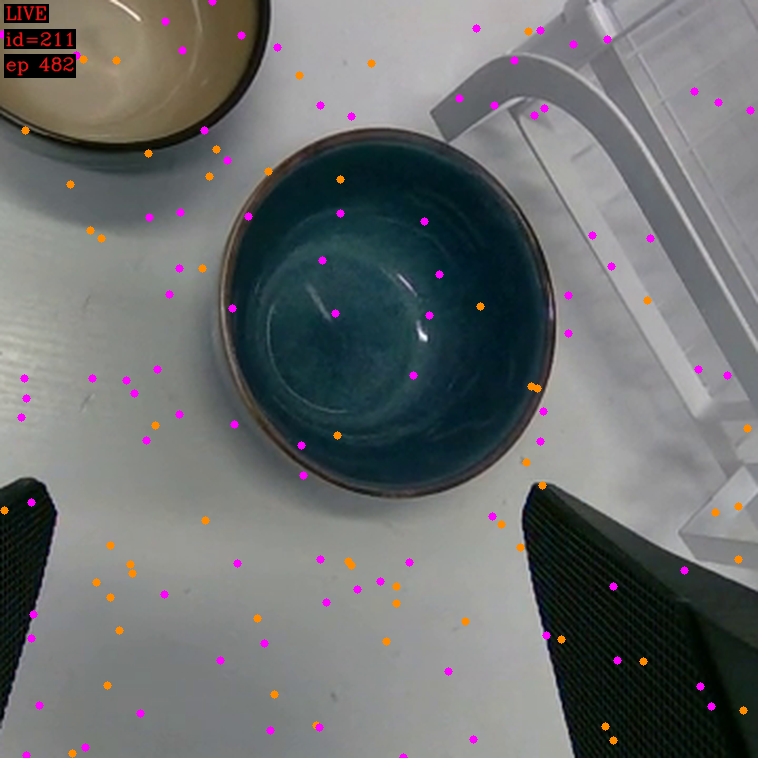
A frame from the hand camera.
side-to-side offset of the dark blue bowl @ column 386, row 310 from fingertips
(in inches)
Right 1.4 in.
